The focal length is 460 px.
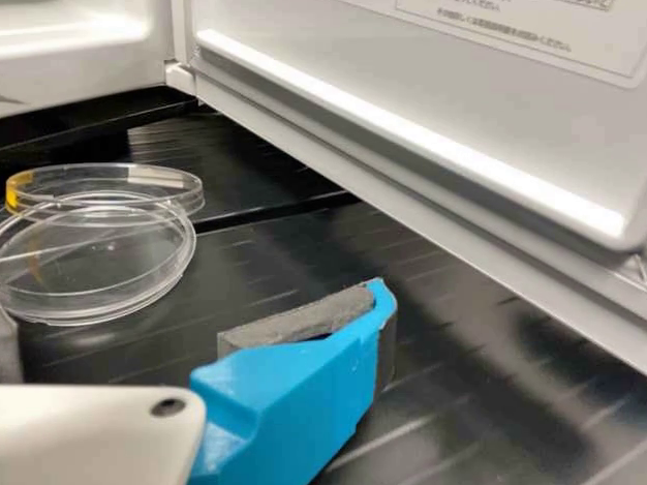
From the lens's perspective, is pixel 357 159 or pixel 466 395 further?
pixel 357 159

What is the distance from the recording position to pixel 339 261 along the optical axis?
0.852ft

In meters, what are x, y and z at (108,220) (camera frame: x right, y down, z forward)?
(-0.119, -0.012, 0.256)

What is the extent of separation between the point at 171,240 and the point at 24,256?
6.9cm

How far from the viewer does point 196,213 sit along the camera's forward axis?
284mm

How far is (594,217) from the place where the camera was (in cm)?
15.0

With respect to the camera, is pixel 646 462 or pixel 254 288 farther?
pixel 254 288

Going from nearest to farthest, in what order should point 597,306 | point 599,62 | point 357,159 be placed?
1. point 599,62
2. point 597,306
3. point 357,159

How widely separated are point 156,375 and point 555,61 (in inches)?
7.20

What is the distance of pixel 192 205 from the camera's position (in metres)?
0.283

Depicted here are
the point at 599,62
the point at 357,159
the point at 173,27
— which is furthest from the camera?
the point at 173,27

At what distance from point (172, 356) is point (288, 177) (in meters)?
0.171

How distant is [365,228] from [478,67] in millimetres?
135

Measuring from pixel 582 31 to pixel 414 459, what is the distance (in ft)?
0.497

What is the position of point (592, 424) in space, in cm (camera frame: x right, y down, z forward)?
(10.8, 7.3, 18.8)

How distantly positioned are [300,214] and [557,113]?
173 mm

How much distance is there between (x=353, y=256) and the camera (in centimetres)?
26.4

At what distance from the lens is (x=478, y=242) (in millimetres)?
192

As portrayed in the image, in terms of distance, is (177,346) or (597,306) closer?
(597,306)

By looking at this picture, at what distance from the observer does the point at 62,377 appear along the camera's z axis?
18.2cm

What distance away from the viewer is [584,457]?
0.577ft

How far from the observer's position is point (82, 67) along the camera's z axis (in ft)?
0.969

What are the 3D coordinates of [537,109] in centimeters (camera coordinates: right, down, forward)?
(7.2, -4.5, 15.7)
